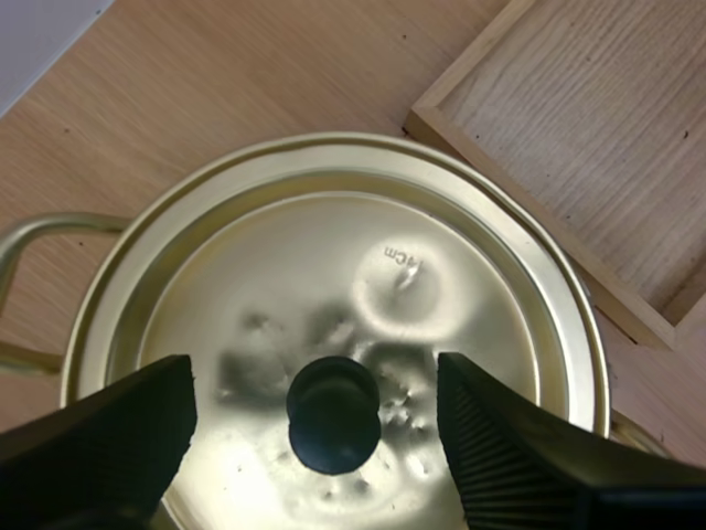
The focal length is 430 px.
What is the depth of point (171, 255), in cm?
13.9
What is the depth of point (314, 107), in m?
0.213
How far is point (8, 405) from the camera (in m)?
0.204
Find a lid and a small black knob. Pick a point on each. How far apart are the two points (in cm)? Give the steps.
Lid: at (361, 247), depth ≈ 14.1 cm
Small black knob: at (332, 396), depth ≈ 10.8 cm
Gap in the image plane ≈ 3.9 cm
Depth gap = 14.1 − 10.8 = 3.3 cm
Total distance = √(gap in the image plane² + depth gap²) = √(3.9² + 3.3²) = 5.1 cm
